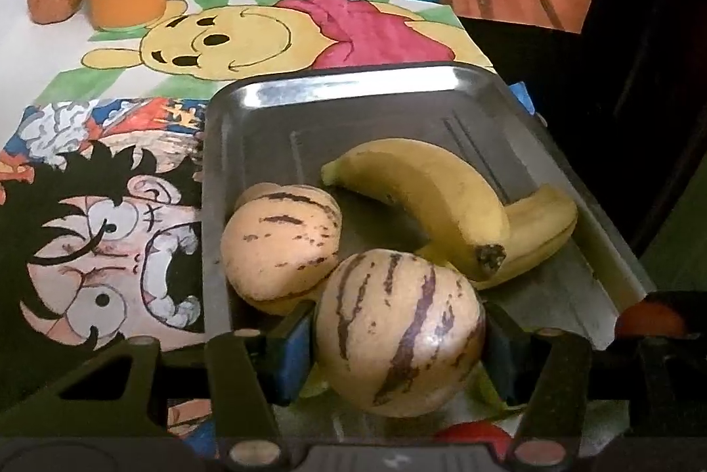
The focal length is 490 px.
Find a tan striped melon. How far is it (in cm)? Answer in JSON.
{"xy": [398, 320], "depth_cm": 12.4}
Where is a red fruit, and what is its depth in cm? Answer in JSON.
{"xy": [646, 317], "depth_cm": 17.5}
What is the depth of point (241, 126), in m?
0.295
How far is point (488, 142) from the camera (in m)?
0.309
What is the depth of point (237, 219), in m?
0.179
